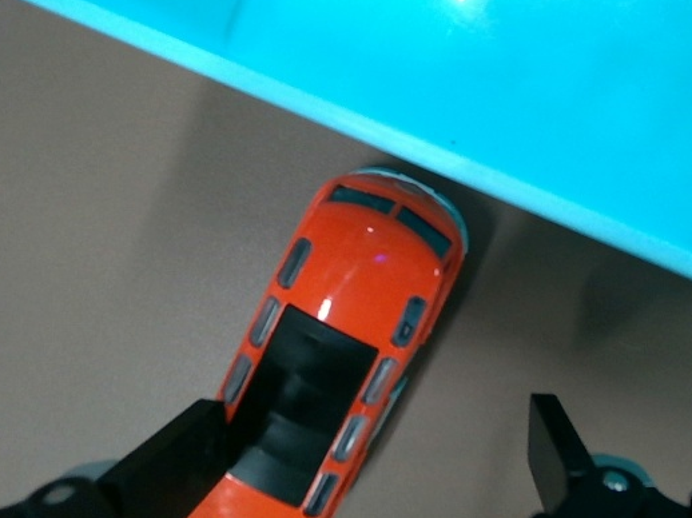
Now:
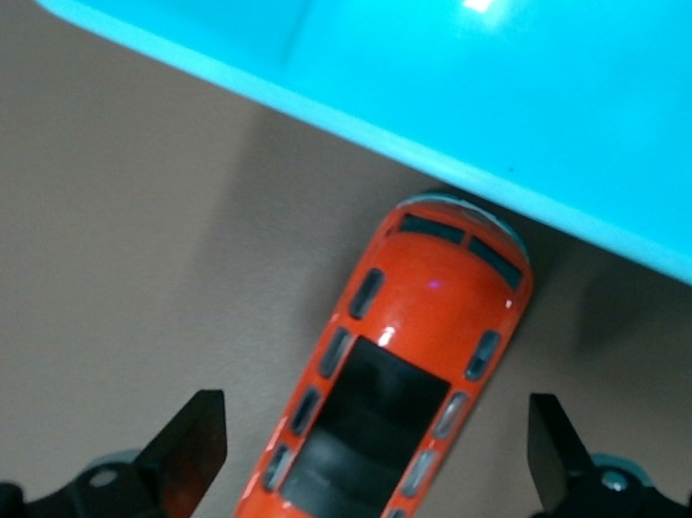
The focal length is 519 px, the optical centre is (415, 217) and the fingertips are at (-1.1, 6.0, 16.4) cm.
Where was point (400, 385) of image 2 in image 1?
[329, 352]
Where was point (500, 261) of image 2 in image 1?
[429, 230]
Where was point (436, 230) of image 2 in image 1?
[366, 200]
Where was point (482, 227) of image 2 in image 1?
[414, 198]
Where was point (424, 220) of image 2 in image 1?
[354, 191]
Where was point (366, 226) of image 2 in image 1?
[308, 201]
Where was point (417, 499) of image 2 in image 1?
[351, 465]
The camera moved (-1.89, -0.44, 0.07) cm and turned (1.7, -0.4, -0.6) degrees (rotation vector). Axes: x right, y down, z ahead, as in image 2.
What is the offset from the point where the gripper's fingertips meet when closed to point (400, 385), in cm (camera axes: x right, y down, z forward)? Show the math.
Same point in image 1: (329, 352)
Lens distortion: small
With the camera's turn undone = (329, 352) rotated by (-1.7, 0.4, 0.6) degrees = (331, 368)
Parallax in x = 331 - 400 = -69 px
Pixels from centre = 331 - 415 = -84 px
Depth = (focal length * move right - pixels from centre * move ahead) / parallax = (519 * (-1.89) - (-84) * 0.07) / (-69) = (-980.91 - (-5.88)) / (-69) = -975.03 / (-69) = 14.1 cm
Right of the camera = (x - centre x) * depth / focal length = (400 - 415) * 14.1 / 519 = -0.4 cm
Down from the camera = (y - centre y) * depth / focal length = (385 - 217) * 14.1 / 519 = 4.6 cm
From the fingertips = (right, down, depth) - fingertips = (-0.4, 4.6, 14.1) - (-1.1, 6.0, 16.4) = (0.7, -1.4, -2.3) cm
Between the fingers? maybe
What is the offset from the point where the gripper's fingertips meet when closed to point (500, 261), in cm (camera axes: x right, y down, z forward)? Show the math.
Same point in image 1: (429, 230)
Lens distortion: small
With the camera's turn undone = (429, 230) rotated by (-1.7, 0.4, 0.6) degrees = (432, 246)
Parallax in x = 432 - 500 = -68 px
Pixels from centre = 432 - 415 = 17 px
Depth = (focal length * move right - pixels from centre * move ahead) / parallax = (519 * (-1.89) - 17 * 0.07) / (-68) = (-980.91 - 1.19) / (-68) = -982.1 / (-68) = 14.4 cm
Right of the camera = (x - centre x) * depth / focal length = (500 - 415) * 14.4 / 519 = 2.4 cm
Down from the camera = (y - centre y) * depth / focal length = (261 - 217) * 14.4 / 519 = 1.2 cm
From the fingertips = (right, down, depth) - fingertips = (2.4, 1.2, 14.4) - (-1.1, 6.0, 16.4) = (3.5, -4.8, -2.0) cm
Between the fingers? no
